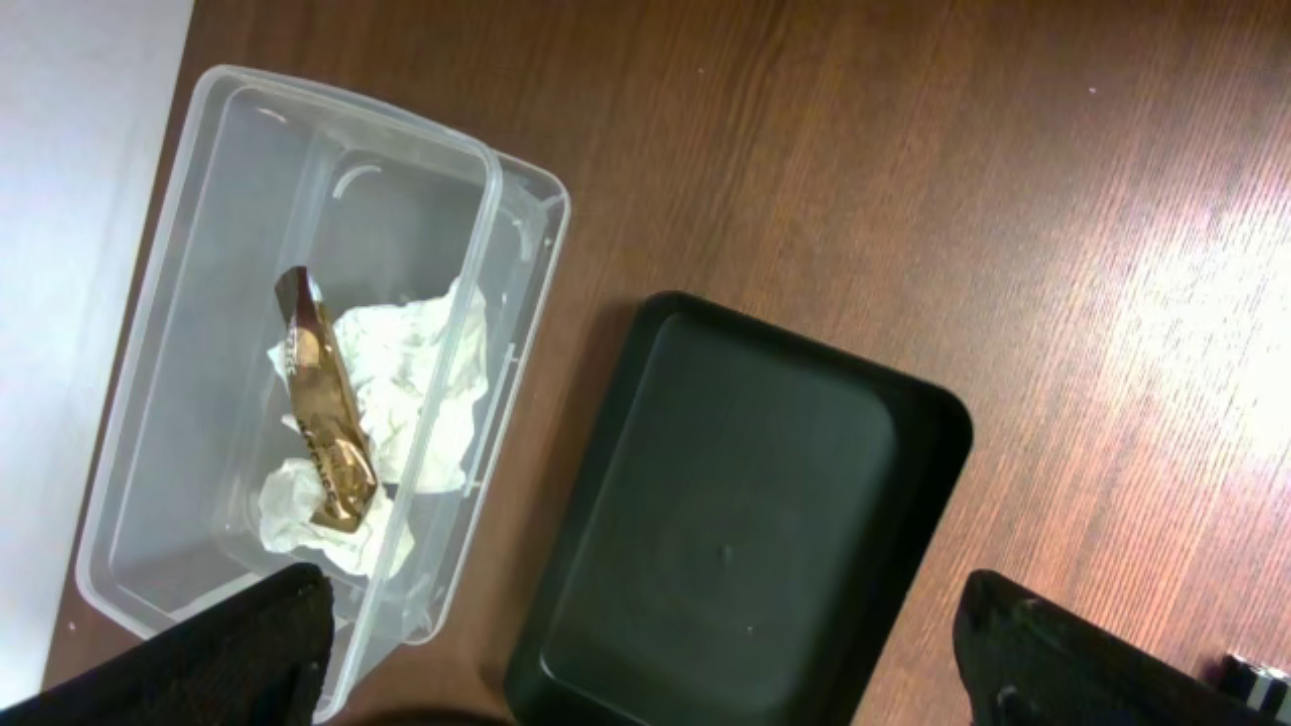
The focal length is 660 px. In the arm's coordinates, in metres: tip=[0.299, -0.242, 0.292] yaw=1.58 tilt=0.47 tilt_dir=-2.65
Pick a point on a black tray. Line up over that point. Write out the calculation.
Black tray: at (773, 460)
Where the gripper would land: (759, 415)
Error right in the image ≈ 0.009 m
Error up in the image ≈ -0.027 m
Image right, in the arm's axes = (cos(yaw), sin(yaw)) = (cos(1.58), sin(1.58)) = (-0.009, 1.000)
Image up, in the arm's axes = (-sin(yaw), cos(yaw)) = (-1.000, -0.009)
Move = error right * image right + error up * image up = 0.009 * (-0.009, 1.000) + (-0.027) * (-1.000, -0.009) = (0.027, 0.009) m
New position = tip + move = (0.299, -0.242) + (0.027, 0.009) = (0.326, -0.233) m
Length of the move = sqrt(0.027^2 + 0.009^2) = 0.028 m
Lined up before moving (within 0.02 m)? 0.028 >= 0.02, so no
